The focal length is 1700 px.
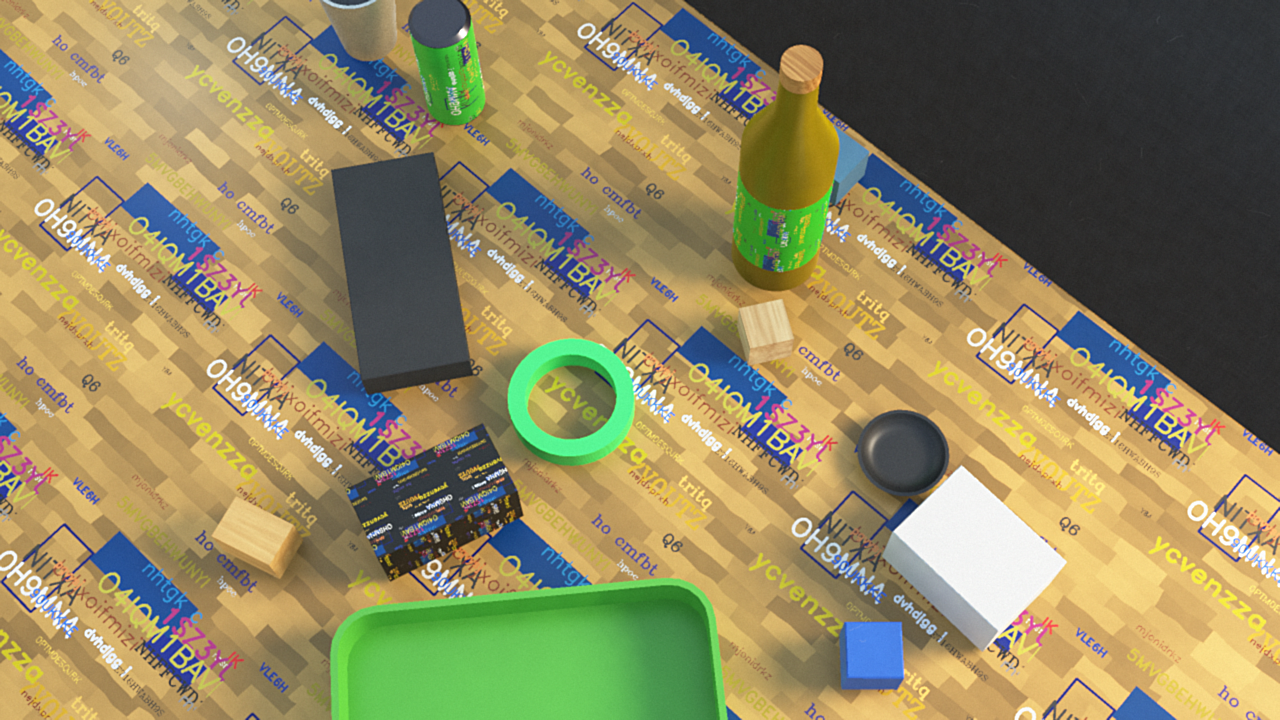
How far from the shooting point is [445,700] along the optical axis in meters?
1.33

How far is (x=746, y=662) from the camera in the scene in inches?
52.83

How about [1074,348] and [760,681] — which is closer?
[760,681]

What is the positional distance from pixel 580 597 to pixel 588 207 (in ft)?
1.19

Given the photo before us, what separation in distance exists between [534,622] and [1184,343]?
38.86 inches

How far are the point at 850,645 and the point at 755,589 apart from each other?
99 millimetres

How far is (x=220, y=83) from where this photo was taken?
1553 millimetres

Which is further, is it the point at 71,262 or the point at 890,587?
the point at 71,262

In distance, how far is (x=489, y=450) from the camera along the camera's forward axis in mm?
1342

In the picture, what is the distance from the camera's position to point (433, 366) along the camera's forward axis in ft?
4.61

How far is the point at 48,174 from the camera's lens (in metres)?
1.52

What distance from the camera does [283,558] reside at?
4.456 ft

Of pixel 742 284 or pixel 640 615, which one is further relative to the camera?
pixel 742 284

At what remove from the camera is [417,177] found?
1474 millimetres

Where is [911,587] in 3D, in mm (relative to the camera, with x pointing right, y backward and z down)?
(218, -1364, 183)

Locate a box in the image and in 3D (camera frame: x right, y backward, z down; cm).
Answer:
(435,502), at (-16.0, -132.5, 11.1)

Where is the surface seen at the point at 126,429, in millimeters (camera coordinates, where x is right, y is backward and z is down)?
(-430, -1423, 58)

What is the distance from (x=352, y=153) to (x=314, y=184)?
0.146 ft
